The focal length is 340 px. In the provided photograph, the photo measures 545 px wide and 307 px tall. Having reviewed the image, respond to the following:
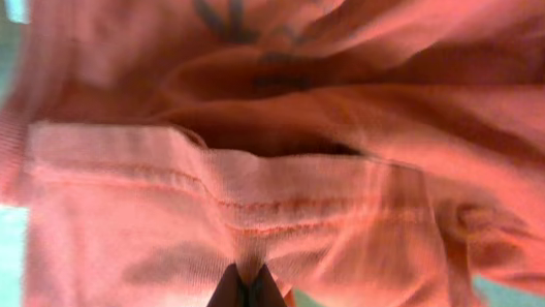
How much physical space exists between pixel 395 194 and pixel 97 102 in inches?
5.54

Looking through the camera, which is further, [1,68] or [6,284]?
[6,284]

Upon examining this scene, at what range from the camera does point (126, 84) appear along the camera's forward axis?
14.2 cm

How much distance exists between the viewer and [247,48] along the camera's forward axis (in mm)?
139

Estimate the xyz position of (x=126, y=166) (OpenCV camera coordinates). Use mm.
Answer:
(-63, 6, 140)

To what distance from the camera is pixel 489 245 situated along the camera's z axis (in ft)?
0.582

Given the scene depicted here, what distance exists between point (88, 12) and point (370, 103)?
0.120 meters

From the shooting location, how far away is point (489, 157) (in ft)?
0.506

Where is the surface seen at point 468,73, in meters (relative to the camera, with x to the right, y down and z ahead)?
(0.083, -0.034, 0.148)

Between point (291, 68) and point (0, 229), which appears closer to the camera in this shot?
point (291, 68)

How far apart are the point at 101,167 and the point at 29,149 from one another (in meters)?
0.033

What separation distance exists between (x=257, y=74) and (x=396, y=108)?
0.060 metres

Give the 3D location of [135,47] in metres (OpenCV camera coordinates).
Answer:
(-0.057, -0.044, 0.137)

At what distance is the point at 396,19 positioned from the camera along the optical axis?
133 mm

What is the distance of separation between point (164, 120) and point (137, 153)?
1.8cm

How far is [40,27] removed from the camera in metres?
0.128

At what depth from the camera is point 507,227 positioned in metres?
0.174

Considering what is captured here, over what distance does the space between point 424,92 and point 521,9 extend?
4.5 centimetres

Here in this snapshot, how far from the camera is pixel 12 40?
137mm

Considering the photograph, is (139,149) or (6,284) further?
(6,284)

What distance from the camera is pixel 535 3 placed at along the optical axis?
136 millimetres
